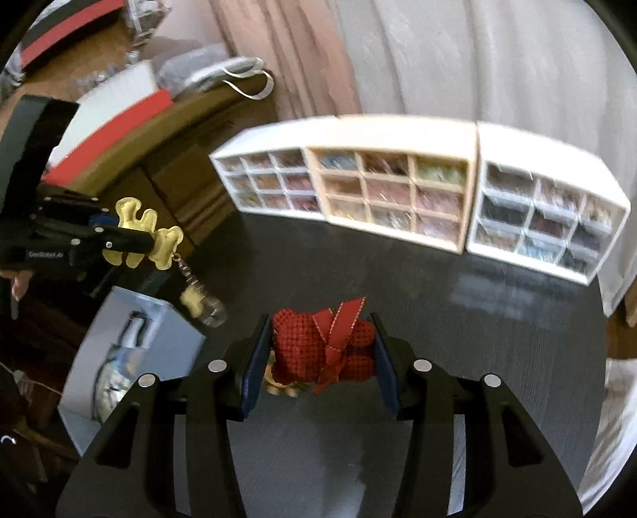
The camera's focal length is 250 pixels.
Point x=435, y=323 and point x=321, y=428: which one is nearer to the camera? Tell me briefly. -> Should be point x=321, y=428.
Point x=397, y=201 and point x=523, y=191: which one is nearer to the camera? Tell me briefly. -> Should be point x=523, y=191.
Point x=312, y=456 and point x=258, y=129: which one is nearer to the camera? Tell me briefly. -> Should be point x=312, y=456.
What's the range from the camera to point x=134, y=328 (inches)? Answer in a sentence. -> It's about 9.8 inches away.
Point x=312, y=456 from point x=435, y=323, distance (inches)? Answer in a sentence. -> They're about 6.2 inches apart.
